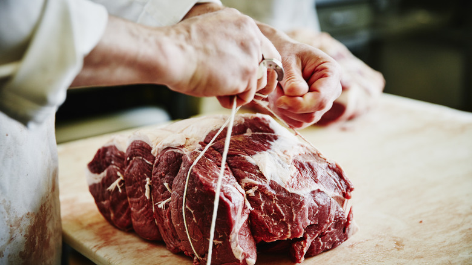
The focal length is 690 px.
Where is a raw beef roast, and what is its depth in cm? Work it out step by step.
Location: (249, 192)
Endpoints: (89, 174), (349, 209)
Span in pixels = √((349 - 89)² + (209 - 174)²) = 262 px
Real span ≈ 27.0 cm
Depth = focal length · real span / span in pixels = 690 · 27.0 / 262 = 71.1 cm
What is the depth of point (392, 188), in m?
0.874
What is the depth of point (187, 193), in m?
0.680
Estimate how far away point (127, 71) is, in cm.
57.1
